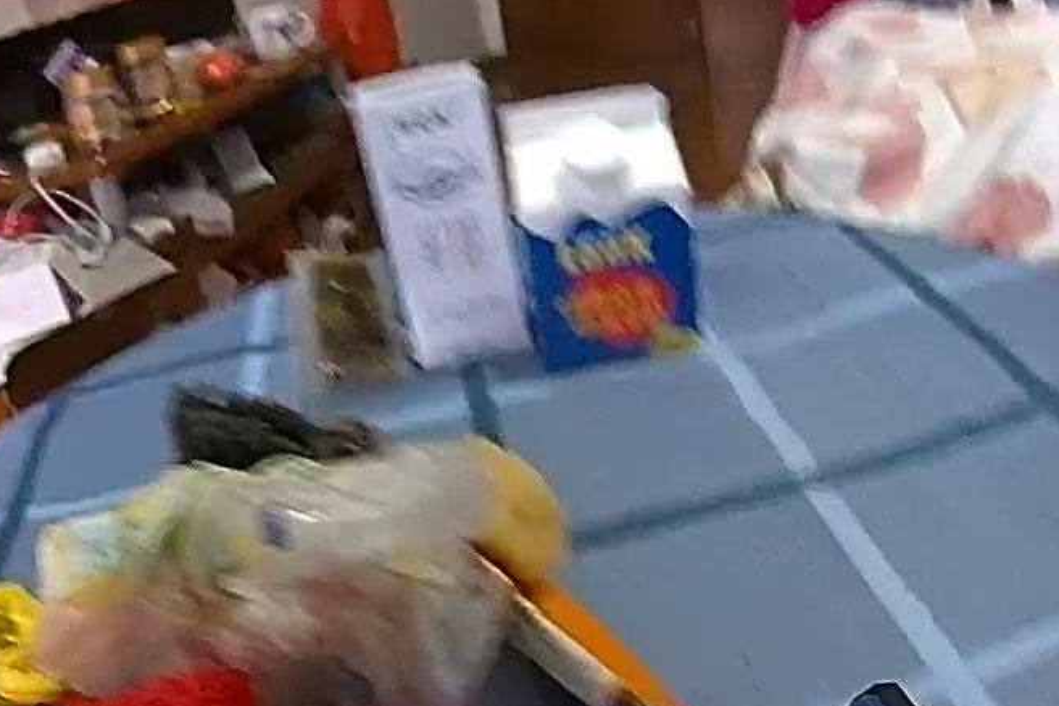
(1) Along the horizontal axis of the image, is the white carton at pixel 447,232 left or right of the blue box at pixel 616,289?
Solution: left
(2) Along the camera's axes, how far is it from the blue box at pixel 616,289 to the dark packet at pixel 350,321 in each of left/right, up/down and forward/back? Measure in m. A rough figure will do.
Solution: left by 0.12; down by 0.01; forward by 0.07
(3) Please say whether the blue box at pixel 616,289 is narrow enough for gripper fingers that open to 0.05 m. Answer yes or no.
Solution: No
